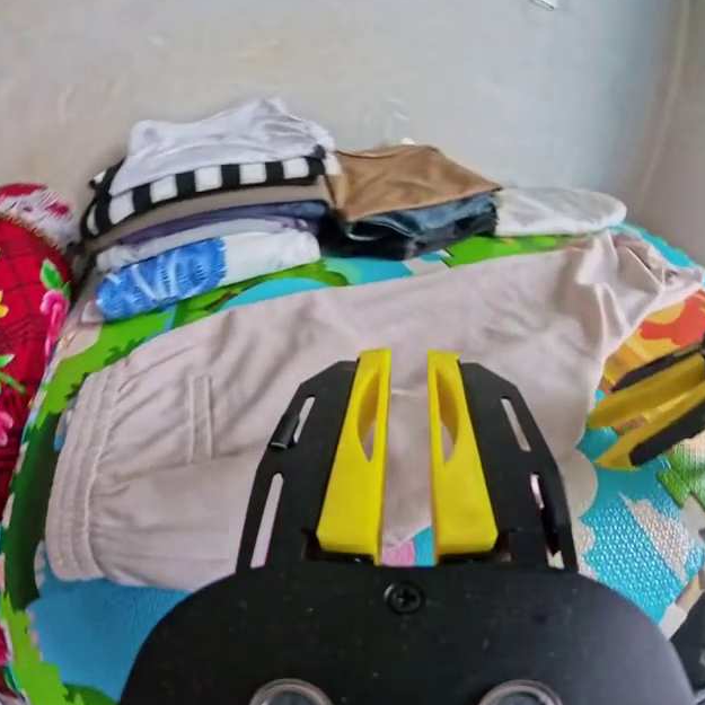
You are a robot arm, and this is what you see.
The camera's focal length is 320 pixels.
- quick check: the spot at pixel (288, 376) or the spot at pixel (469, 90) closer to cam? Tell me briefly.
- The closer one is the spot at pixel (288, 376).
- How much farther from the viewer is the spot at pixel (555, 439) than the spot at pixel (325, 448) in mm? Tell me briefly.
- Around 189 mm, I think.
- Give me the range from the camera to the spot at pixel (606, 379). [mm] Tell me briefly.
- Roughly 320 mm from the viewpoint.
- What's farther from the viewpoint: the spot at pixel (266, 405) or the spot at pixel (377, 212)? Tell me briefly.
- Probably the spot at pixel (377, 212).
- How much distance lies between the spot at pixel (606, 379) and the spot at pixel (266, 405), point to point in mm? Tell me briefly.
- Close to 412 mm.
